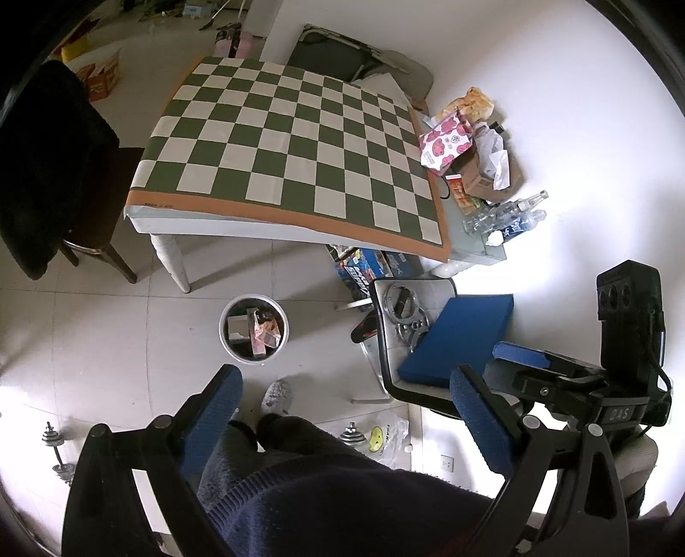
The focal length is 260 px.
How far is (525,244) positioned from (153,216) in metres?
1.104

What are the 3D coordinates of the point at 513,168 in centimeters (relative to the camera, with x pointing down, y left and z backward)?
(-42.1, -57.4, -67.6)

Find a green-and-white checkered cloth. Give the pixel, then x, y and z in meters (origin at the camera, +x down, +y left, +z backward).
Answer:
[291, 142], at (-0.366, 0.125, -0.550)

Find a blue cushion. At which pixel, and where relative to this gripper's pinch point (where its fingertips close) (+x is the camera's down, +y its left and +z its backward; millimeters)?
(463, 339), offset (117, -397, -667)

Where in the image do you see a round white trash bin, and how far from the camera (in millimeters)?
(254, 329), 882 millimeters

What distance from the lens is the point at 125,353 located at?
2.611 feet

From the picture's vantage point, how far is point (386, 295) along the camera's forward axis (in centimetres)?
90.6

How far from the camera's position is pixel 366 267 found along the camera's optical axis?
1.141m

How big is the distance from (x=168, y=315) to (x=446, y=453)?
1450mm

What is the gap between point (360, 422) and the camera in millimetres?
1189

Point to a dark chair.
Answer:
[52,172]

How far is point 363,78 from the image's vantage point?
1.137 metres

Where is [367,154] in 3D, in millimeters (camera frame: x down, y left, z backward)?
(-383, -66, -650)

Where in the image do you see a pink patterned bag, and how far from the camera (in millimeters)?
[445, 142], 659 millimeters

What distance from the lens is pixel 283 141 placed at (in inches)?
21.25

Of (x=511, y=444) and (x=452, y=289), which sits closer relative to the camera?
(x=511, y=444)

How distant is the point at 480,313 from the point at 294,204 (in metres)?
0.728

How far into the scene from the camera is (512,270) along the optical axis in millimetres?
836

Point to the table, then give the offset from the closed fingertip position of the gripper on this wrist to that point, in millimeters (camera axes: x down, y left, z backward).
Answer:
[141, 214], offset (-186, 389, -248)

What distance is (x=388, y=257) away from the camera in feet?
3.734

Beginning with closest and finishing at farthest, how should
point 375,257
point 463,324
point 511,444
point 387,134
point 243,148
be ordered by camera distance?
point 511,444 → point 243,148 → point 387,134 → point 463,324 → point 375,257

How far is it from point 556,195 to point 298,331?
1.204 meters

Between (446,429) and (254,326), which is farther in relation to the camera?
(446,429)
